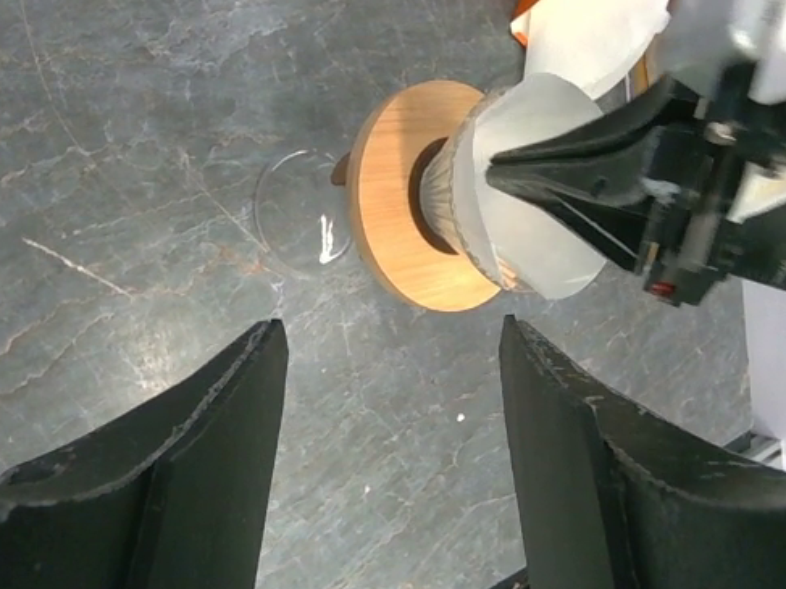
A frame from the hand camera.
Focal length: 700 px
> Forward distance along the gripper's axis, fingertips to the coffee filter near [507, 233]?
around 11.3 cm
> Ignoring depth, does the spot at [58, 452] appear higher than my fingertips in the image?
no
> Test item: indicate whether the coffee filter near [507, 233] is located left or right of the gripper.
right
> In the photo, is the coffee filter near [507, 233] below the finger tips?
no
